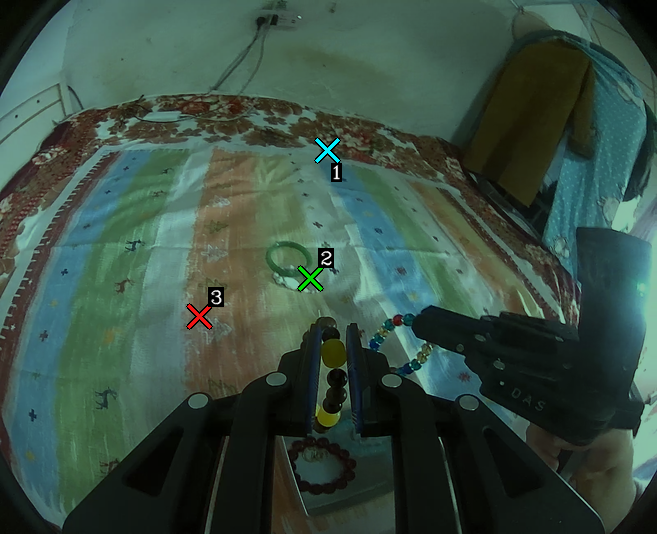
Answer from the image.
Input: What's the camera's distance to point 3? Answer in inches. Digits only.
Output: 11.2
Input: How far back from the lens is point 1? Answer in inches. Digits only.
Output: 30.9
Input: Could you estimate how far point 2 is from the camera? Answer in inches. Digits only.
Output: 15.3
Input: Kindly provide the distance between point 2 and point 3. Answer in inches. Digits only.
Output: 6.9
